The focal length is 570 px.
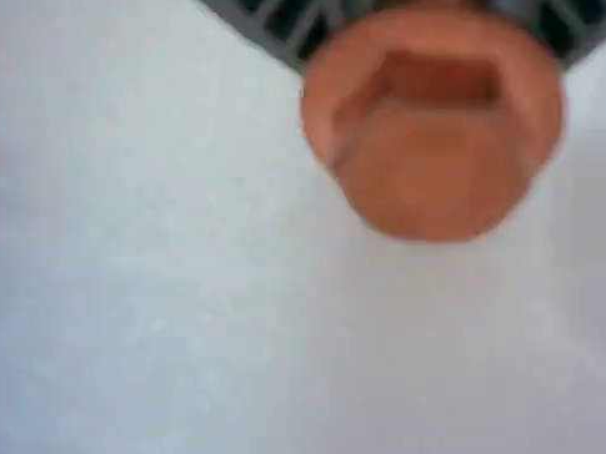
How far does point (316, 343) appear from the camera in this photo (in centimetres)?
16.2

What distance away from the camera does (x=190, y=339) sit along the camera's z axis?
16.2 cm

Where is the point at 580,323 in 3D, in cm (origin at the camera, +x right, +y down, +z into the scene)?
(7.2, 2.5, 15.3)

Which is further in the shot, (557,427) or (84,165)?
(557,427)

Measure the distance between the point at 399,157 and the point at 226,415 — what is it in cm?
15.1

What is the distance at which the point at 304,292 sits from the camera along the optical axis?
147 mm

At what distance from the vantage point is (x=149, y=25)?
0.10 metres

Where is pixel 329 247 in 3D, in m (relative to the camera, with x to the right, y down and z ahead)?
(0.006, 0.005, 0.136)

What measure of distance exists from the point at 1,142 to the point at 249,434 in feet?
0.42

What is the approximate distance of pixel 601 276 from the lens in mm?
140

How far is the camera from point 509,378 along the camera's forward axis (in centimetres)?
17.0

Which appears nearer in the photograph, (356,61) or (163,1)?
(356,61)

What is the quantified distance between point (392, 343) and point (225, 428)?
2.83 inches

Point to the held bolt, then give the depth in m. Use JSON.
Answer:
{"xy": [432, 130], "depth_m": 0.059}

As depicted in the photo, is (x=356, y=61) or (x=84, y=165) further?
(x=84, y=165)

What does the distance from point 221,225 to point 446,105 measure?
8.1 cm

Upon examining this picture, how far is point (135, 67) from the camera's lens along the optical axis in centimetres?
10.5

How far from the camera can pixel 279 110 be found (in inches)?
4.36
